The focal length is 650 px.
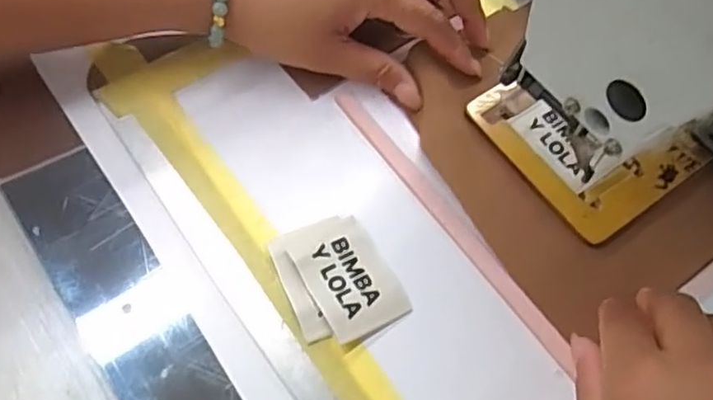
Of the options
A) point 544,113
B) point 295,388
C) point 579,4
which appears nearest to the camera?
point 579,4

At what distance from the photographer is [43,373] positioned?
0.31 metres

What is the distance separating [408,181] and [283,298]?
92mm

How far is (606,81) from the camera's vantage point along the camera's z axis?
0.826 ft

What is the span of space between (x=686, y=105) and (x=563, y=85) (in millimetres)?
59

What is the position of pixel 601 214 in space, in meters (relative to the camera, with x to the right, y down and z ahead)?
(0.129, 0.007, 0.340)

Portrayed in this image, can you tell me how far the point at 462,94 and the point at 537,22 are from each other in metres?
0.11

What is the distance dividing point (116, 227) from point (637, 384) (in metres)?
0.25

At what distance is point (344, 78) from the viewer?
372 millimetres

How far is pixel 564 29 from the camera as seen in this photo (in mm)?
258

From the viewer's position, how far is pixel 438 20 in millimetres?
354

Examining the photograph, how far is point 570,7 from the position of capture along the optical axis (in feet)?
0.81

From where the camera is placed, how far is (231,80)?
37.2cm

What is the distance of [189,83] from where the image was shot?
1.219 feet

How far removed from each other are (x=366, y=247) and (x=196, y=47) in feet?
0.52

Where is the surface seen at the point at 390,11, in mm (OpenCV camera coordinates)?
(18, -99, 343)

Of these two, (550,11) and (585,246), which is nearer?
(550,11)

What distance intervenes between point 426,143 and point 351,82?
0.06 metres

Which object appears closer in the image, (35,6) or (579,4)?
(579,4)

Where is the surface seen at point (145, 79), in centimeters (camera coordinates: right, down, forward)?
(-11.9, -6.8, 37.1)

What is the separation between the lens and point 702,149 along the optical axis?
0.36 metres

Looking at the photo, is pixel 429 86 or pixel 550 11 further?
pixel 429 86

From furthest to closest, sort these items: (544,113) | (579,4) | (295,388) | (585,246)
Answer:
(544,113)
(585,246)
(295,388)
(579,4)
